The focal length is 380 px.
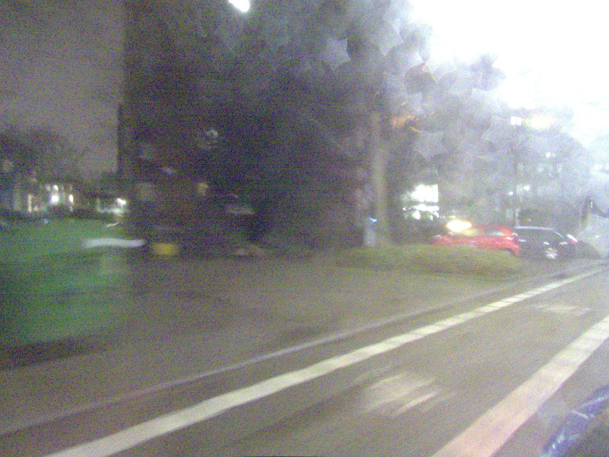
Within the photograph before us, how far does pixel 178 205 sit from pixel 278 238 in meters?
8.24

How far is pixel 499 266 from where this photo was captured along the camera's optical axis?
430 inches

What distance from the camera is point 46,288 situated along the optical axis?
3.66 metres

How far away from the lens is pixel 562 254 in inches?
697

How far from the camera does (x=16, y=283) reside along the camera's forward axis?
140 inches

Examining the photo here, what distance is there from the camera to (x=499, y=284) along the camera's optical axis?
399 inches

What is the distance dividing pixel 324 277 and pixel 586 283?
6759 mm

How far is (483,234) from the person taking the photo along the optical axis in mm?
16280

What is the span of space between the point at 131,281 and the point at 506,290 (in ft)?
29.6

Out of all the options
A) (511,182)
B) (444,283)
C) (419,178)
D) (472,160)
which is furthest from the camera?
(511,182)

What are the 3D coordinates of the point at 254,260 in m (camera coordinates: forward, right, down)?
(13.42, -1.78, 1.09)

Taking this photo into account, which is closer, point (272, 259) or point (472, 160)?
point (272, 259)

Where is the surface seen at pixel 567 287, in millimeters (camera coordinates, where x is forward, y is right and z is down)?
(9713, 6413, 1396)

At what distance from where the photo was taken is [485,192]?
5423 cm

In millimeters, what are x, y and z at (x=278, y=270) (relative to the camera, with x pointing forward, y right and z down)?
(11143, -783, 1208)

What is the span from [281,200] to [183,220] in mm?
8691

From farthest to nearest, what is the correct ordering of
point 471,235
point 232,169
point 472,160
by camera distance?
1. point 472,160
2. point 471,235
3. point 232,169

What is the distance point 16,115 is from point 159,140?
1630 centimetres

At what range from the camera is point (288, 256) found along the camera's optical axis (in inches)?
581

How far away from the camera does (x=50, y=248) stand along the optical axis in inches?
144

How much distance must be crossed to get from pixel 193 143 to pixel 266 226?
8.37 meters

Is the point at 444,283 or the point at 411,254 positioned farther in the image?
the point at 411,254

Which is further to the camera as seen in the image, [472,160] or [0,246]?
[472,160]
